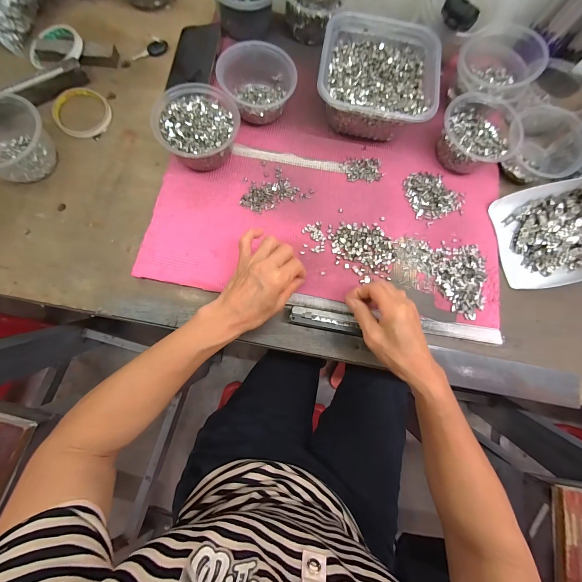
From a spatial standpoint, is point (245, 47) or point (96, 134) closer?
point (245, 47)

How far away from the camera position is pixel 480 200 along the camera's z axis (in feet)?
1.47

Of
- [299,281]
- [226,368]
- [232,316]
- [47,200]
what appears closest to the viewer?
[232,316]

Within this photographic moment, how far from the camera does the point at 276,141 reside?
0.45m

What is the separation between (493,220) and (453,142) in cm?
13.8

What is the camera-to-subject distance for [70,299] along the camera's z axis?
1.232 ft

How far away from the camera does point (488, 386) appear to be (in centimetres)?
39.1

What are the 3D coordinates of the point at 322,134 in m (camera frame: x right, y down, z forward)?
(0.053, -0.258, 0.459)

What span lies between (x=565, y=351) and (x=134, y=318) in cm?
62.7

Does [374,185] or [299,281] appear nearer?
[299,281]

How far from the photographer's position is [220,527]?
0.26 metres

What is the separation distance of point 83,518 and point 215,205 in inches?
14.46

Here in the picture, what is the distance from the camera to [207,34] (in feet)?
1.87

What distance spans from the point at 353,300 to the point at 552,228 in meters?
0.34

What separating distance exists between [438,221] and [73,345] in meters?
1.03

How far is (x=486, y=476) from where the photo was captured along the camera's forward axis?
30.2 cm

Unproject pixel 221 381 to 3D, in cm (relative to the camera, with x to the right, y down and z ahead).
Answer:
(-25.5, 33.1, 102.4)

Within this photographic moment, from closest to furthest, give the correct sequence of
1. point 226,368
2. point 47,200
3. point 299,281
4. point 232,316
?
point 232,316 → point 299,281 → point 47,200 → point 226,368

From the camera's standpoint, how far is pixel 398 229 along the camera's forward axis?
1.401 feet

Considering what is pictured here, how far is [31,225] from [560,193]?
79.9 cm

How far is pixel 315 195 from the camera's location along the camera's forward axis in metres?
0.43

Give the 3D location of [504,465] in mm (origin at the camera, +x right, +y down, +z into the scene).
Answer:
(380, 311, 496)

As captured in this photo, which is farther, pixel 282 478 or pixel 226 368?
pixel 226 368
